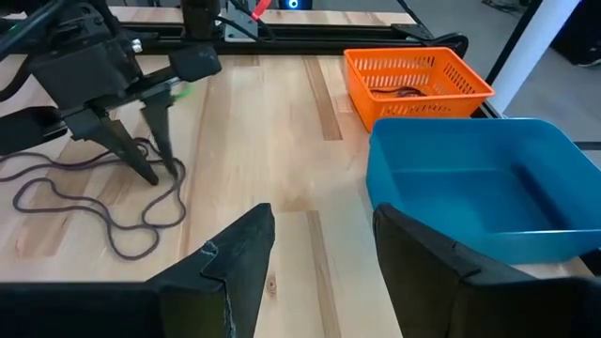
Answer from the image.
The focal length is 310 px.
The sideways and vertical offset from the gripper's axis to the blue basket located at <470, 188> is 0.17 metres right and 0.08 metres down.
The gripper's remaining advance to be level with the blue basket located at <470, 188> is 0.19 metres.
